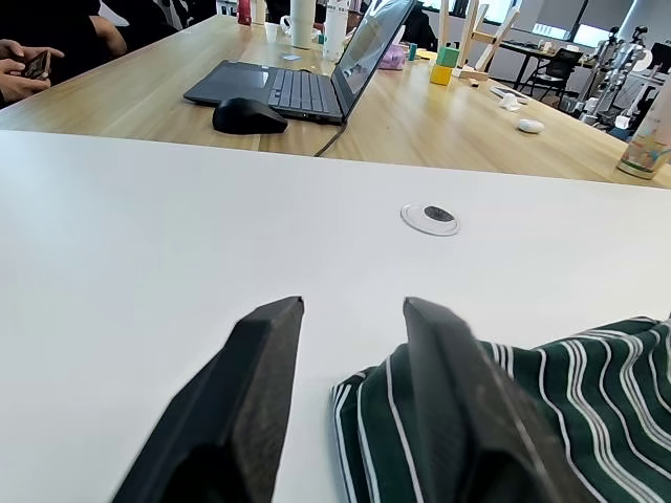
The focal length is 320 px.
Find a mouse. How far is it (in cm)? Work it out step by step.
Pixel: (238, 115)
Edges: (213, 116), (280, 116)
Span in the image = 280 − 213 = 67 px
Physical span ≈ 8.8 cm
Depth = focal length × physical span / span in the image = 320 × 8.8 / 67 = 42.0 cm
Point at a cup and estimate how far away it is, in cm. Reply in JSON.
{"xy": [299, 21], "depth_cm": 89.5}
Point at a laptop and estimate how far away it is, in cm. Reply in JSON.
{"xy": [304, 94], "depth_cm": 56.3}
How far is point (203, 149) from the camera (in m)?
0.350
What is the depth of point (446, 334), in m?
0.071
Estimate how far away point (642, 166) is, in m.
0.548
